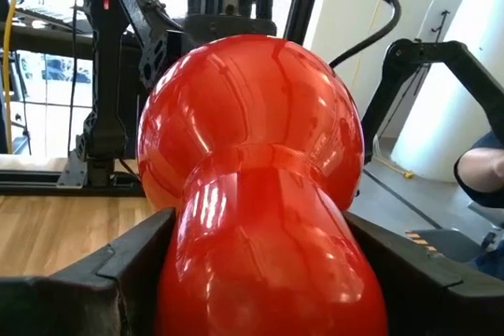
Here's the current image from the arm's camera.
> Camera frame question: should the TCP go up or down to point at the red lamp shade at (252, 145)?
Up.
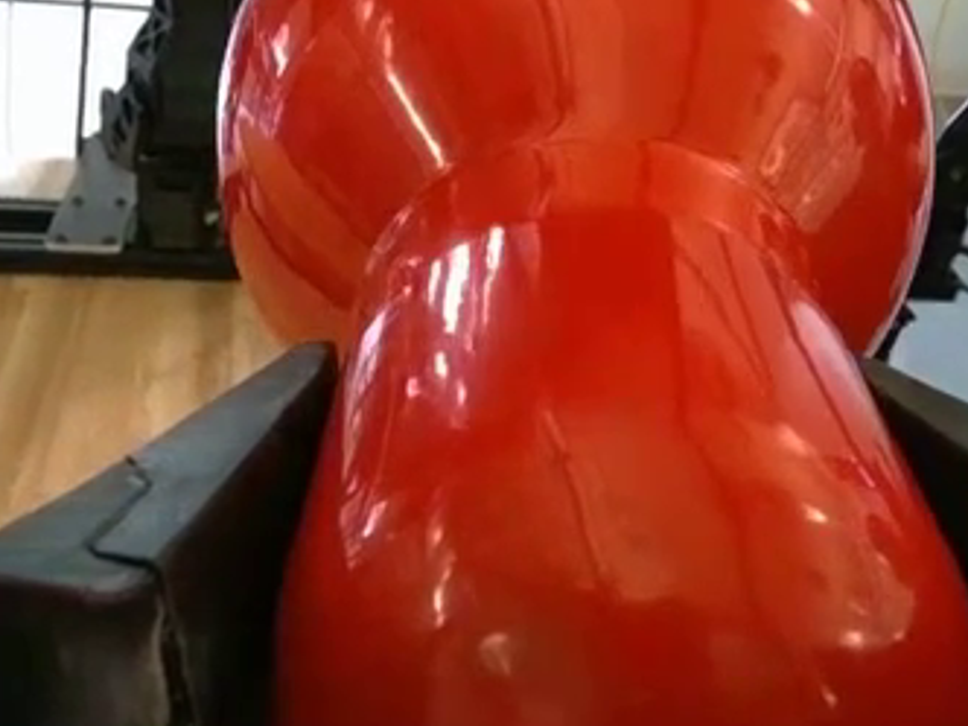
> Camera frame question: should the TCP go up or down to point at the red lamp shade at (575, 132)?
Up.
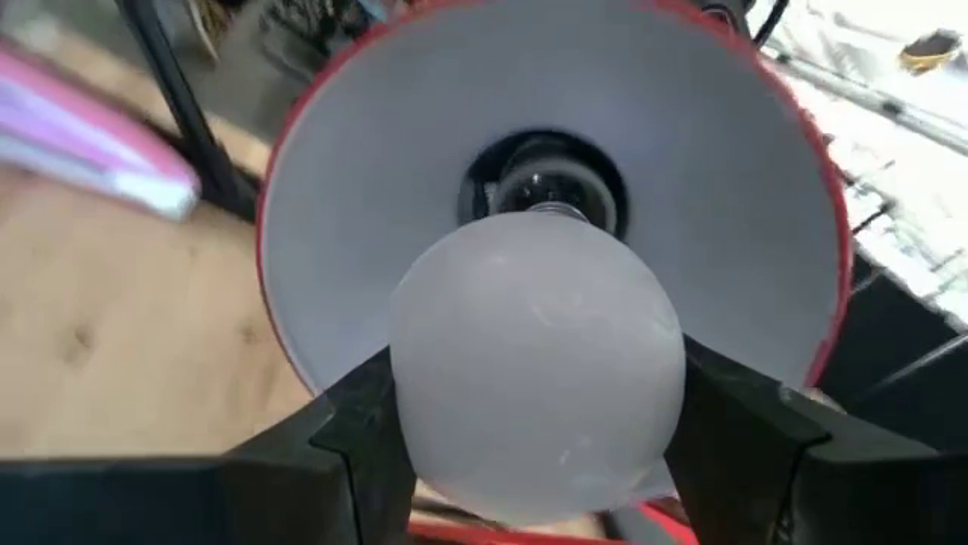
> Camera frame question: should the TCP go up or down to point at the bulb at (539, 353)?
Up.
